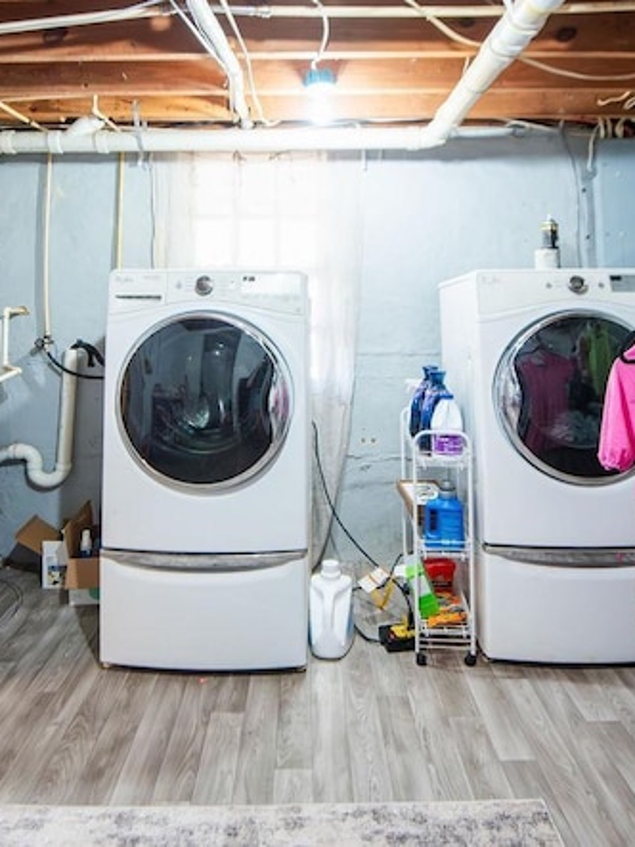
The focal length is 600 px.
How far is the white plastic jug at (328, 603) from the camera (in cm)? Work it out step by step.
Opposite edges: (330, 558), (330, 660)
Physical size ≈ 38.6 cm
Size in the image = 660 − 558 = 102 px
Depth = focal length × physical size / size in the image = 600 × 38.6 / 102 = 227.1 cm
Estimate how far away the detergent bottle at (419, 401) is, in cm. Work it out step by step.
Opposite edges: (431, 365), (415, 436)
Physical size ≈ 30.2 cm
Size in the image = √((431 − 415)² + (436 − 365)²) = 73 px
Depth = focal length × physical size / size in the image = 600 × 30.2 / 73 = 248.2 cm
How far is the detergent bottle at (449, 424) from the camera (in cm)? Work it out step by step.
Opposite edges: (448, 393), (451, 456)
Physical size ≈ 23.8 cm
Size in the image = √((451 − 448)² + (456 − 393)²) = 63 px
Depth = focal length × physical size / size in the image = 600 × 23.8 / 63 = 226.7 cm
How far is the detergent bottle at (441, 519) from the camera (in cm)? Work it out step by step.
Opposite edges: (444, 481), (444, 549)
Physical size ≈ 26.4 cm
Size in the image = 549 − 481 = 68 px
Depth = focal length × physical size / size in the image = 600 × 26.4 / 68 = 232.9 cm
